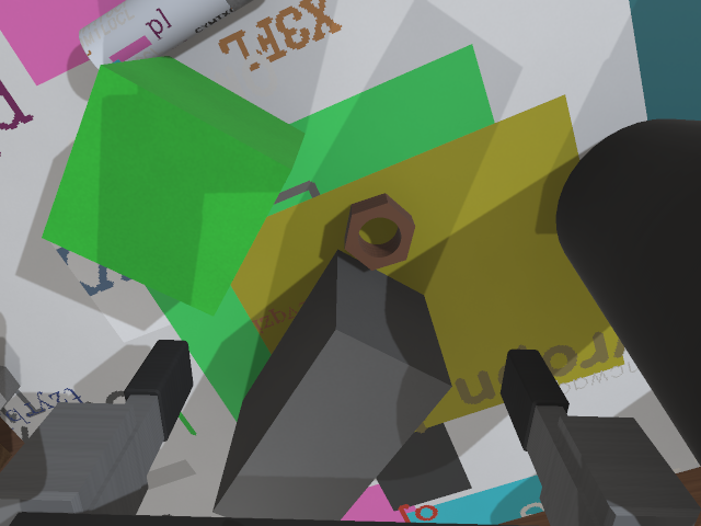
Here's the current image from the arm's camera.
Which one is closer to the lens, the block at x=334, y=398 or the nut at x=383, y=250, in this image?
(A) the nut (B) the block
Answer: B
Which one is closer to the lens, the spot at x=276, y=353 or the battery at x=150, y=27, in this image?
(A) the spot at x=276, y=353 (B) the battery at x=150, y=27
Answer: B
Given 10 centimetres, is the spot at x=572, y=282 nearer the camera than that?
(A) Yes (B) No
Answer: B
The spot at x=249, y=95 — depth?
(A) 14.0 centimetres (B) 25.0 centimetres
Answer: A
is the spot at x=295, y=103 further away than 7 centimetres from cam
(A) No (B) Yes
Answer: B
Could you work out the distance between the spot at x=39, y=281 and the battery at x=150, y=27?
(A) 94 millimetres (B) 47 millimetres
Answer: A
